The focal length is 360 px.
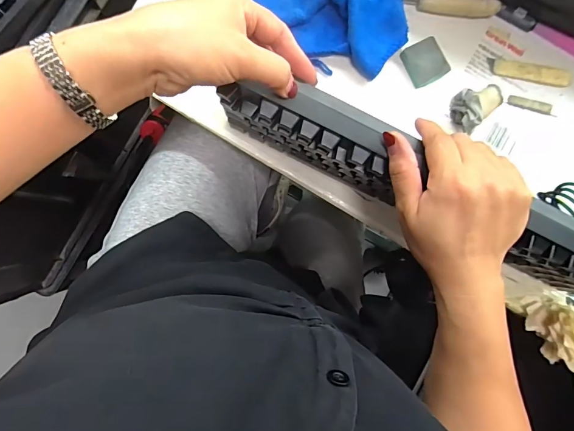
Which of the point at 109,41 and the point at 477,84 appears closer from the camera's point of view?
the point at 109,41

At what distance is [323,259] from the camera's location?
0.597 meters

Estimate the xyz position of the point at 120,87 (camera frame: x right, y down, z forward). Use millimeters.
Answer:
(-106, -81, 228)

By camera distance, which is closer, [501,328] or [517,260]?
[501,328]

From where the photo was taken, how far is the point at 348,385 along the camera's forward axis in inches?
8.02

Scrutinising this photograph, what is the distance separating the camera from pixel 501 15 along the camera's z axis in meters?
0.446

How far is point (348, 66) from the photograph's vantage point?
434 mm

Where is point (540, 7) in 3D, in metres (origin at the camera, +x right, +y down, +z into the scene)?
(0.299, -0.246, 0.438)

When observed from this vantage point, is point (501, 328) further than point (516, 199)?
Yes

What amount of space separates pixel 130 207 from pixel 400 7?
40.4 centimetres

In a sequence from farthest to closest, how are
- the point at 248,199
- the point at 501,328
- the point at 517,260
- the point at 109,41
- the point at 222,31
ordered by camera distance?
the point at 248,199 > the point at 517,260 > the point at 501,328 > the point at 222,31 > the point at 109,41

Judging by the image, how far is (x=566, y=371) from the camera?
0.413m

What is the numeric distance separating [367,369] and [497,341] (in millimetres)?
136

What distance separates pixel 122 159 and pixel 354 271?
48.5 cm

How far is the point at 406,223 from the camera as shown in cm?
28.6

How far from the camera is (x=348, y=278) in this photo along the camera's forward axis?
23.55 inches

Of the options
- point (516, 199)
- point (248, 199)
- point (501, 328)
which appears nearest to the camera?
point (516, 199)

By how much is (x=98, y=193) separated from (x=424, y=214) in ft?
2.096

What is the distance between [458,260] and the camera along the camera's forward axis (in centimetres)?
27.7

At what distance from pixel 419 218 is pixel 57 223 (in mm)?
646

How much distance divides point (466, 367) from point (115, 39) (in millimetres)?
344

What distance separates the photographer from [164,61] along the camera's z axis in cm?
21.8

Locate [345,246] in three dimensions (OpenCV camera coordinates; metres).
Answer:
(0.104, 0.055, 0.650)
